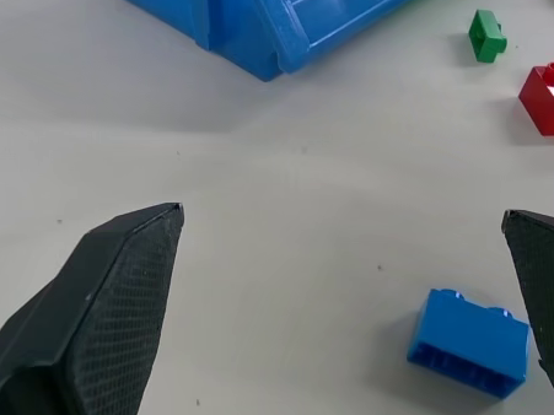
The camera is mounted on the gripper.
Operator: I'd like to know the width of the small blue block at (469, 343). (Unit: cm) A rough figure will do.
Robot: 2
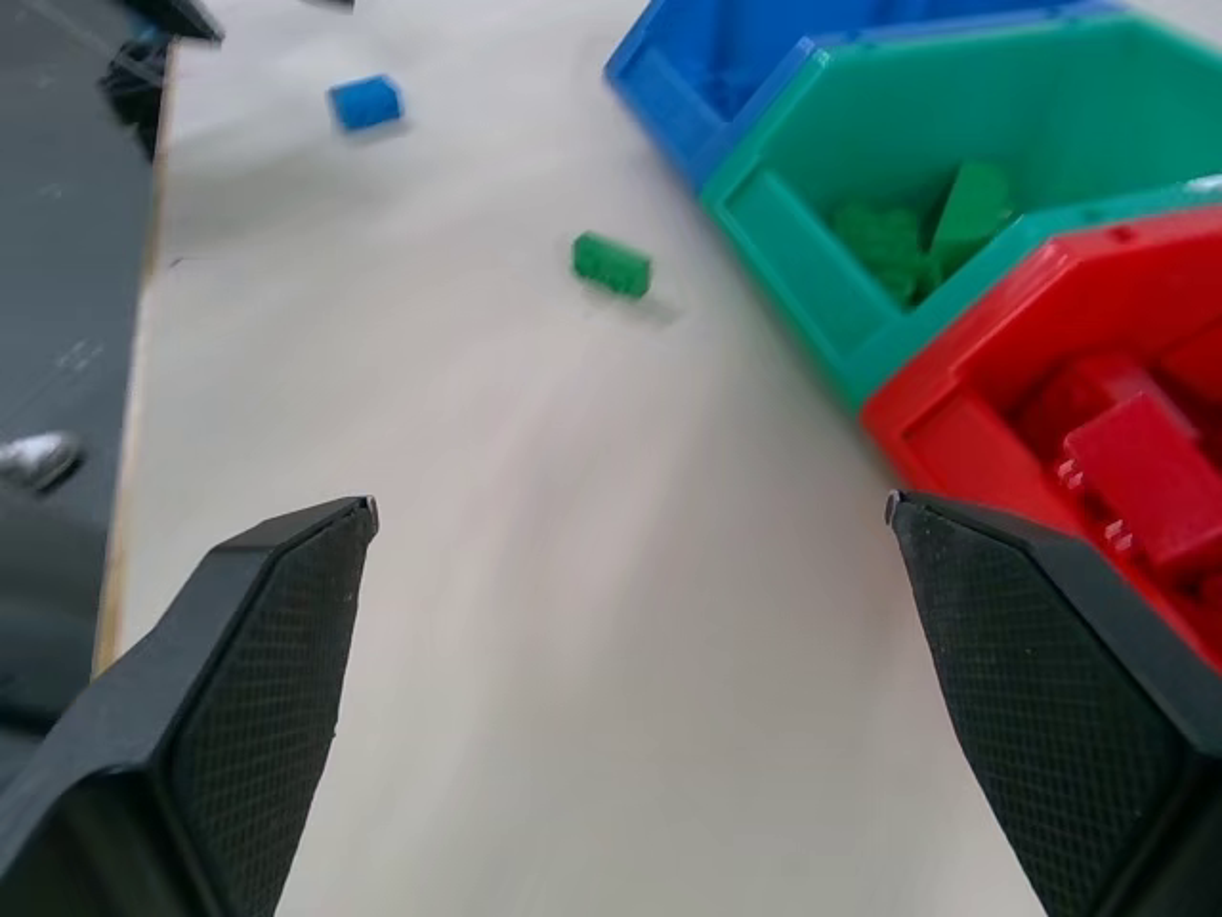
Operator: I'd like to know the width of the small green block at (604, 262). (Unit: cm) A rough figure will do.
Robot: 2
